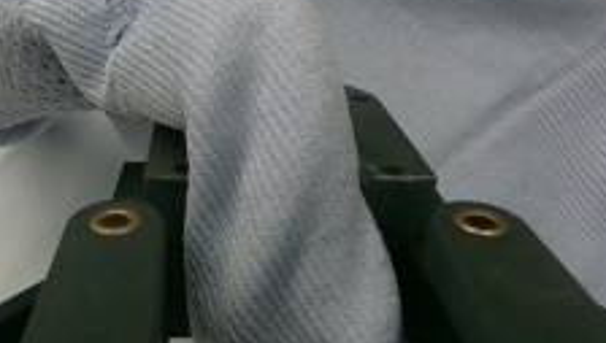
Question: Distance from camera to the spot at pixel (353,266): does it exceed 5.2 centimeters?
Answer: Yes

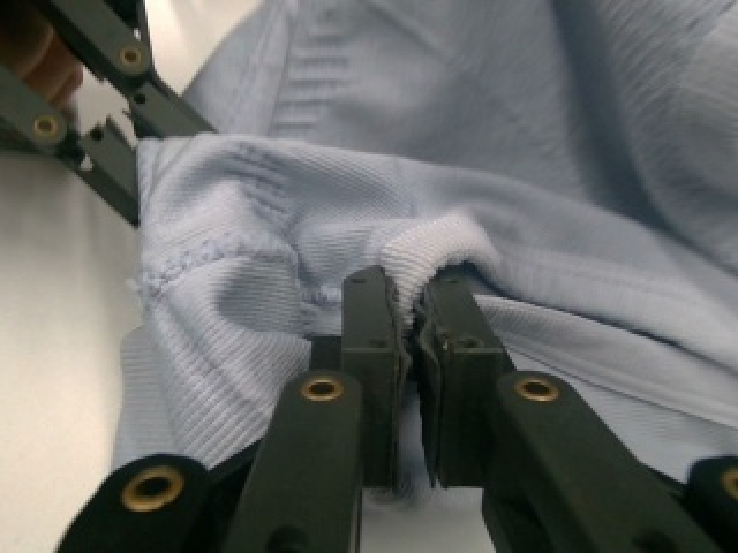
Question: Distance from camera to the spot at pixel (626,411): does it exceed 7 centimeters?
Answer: Yes

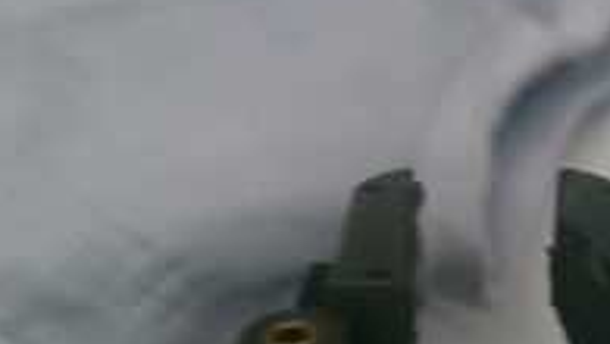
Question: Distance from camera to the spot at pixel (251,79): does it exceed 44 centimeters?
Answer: No

